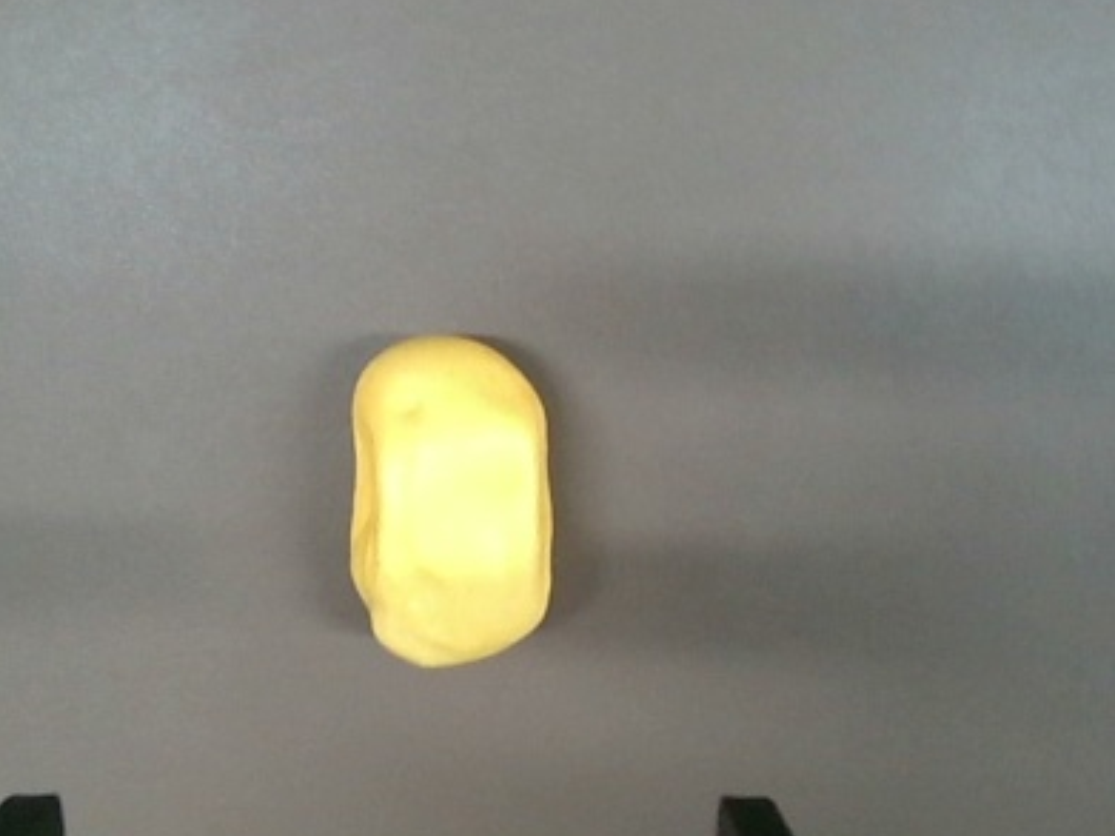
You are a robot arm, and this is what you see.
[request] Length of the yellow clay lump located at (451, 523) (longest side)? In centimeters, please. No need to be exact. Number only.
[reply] 9
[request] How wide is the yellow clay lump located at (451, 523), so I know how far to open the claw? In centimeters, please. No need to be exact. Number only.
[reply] 5
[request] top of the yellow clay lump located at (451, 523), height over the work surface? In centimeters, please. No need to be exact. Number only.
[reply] 5
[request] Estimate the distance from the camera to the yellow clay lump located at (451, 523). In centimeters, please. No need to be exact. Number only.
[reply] 29
